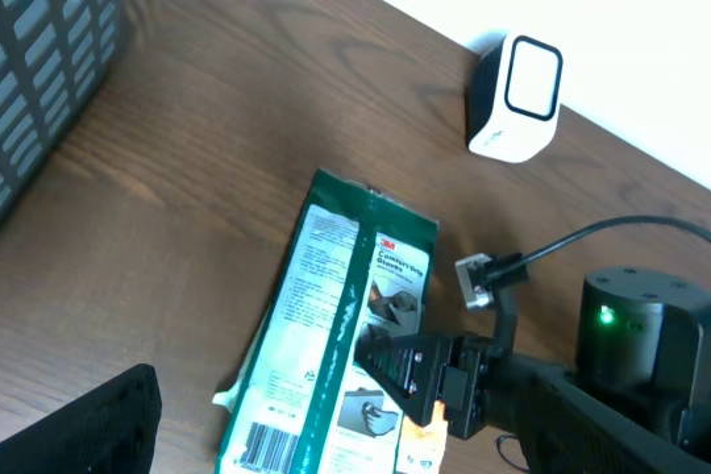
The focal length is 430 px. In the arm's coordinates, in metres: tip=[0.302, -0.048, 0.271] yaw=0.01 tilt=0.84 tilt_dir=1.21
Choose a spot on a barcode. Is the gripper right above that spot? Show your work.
Barcode: at (270, 445)
Going straight down, the gripper lands at: (201, 376)
Offset right in the image ≈ 0.053 m
Offset up in the image ≈ -0.051 m
Image right, in the arm's axes = (cos(yaw), sin(yaw)) = (cos(0.01), sin(0.01)) = (1.000, 0.010)
Image up, in the arm's axes = (-sin(yaw), cos(yaw)) = (-0.010, 1.000)
Move = offset right · image right + offset up · image up = 0.053 · (1.000, 0.010) + (-0.051) · (-0.010, 1.000) = (0.054, -0.050) m
Target = tip + move = (0.302, -0.048) + (0.054, -0.050) = (0.356, -0.098) m
Distance to move = √(0.054² + (-0.050)²) = 0.074 m
Lined up (within 0.02 m)? 0.074 ≥ 0.02, so no
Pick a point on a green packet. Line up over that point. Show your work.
Green packet: at (317, 420)
Going straight down, the gripper lands at: (201, 376)
Offset right in the image ≈ 0.091 m
Offset up in the image ≈ -0.033 m
Image right, in the arm's axes = (cos(yaw), sin(yaw)) = (cos(0.01), sin(0.01)) = (1.000, 0.010)
Image up, in the arm's axes = (-sin(yaw), cos(yaw)) = (-0.010, 1.000)
Move = offset right · image right + offset up · image up = 0.091 · (1.000, 0.010) + (-0.033) · (-0.010, 1.000) = (0.091, -0.032) m
Target = tip + move = (0.302, -0.048) + (0.091, -0.032) = (0.393, -0.080) m
Distance to move = √(0.091² + (-0.032)²) = 0.096 m
Lined up to begin with (within 0.02 m)? 0.096 ≥ 0.02, so no
